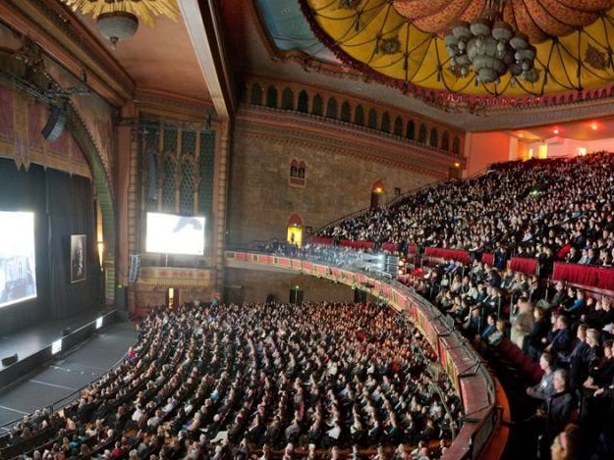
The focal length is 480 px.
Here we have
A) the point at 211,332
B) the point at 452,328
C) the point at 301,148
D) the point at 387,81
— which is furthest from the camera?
the point at 301,148

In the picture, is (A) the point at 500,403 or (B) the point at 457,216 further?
(B) the point at 457,216

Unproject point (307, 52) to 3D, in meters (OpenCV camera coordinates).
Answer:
(0.04, -7.21, 19.41)

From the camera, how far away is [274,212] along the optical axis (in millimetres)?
23118

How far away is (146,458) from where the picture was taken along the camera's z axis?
797 centimetres

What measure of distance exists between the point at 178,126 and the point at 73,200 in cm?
503

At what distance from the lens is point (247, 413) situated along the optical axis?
9.34m

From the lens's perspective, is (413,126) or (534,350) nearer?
(534,350)

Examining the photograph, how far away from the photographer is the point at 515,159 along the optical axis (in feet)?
102

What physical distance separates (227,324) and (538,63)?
14138 millimetres

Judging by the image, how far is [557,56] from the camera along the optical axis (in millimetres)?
16606

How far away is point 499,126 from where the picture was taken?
26.6m

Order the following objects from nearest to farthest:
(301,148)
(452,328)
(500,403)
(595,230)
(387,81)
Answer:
(500,403) → (452,328) → (595,230) → (387,81) → (301,148)

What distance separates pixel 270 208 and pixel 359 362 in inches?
494

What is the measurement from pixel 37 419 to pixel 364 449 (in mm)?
6427

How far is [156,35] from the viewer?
559 inches

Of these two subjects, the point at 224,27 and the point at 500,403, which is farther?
the point at 224,27

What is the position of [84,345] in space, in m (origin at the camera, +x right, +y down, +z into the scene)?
(-7.34, 3.83, 16.08)

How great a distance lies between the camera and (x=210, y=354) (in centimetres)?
1318

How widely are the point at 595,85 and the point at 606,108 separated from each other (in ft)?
16.4

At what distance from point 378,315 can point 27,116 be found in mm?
13187

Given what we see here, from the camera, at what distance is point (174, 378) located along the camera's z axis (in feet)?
36.3

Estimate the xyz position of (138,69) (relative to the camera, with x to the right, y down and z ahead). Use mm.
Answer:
(-6281, -5998, 17903)
